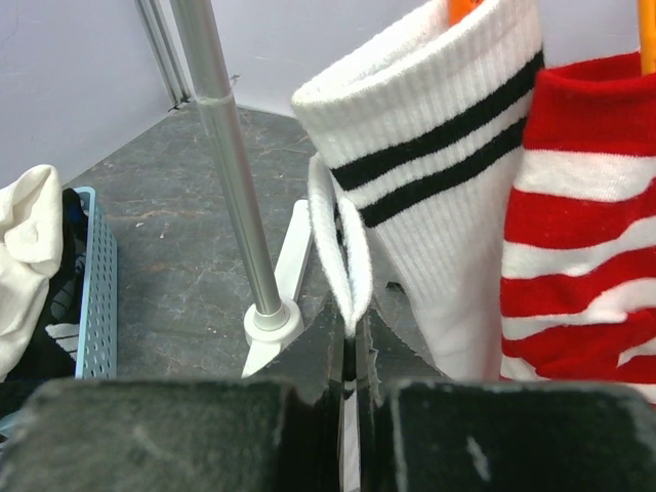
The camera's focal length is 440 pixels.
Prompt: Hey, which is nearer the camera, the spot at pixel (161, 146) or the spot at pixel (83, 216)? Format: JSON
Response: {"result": "spot at pixel (83, 216)"}

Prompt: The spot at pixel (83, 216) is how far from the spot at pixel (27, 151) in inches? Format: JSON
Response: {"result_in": 11.8}

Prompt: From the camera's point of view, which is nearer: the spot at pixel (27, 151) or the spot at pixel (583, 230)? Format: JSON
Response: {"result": "spot at pixel (583, 230)"}

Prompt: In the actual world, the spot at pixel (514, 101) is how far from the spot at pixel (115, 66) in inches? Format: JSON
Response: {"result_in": 33.5}

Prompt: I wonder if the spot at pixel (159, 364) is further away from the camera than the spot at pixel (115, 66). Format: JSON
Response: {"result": false}

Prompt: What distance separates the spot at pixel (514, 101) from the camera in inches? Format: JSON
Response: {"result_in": 4.8}

